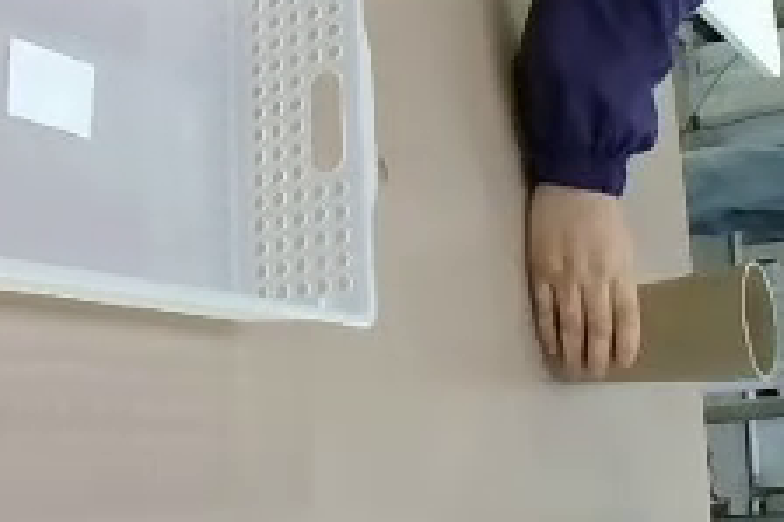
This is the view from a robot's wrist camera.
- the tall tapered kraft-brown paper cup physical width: 9.9 cm.
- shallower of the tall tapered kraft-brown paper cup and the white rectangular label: The white rectangular label.
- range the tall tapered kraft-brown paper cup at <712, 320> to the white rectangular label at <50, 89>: 52.4 cm.
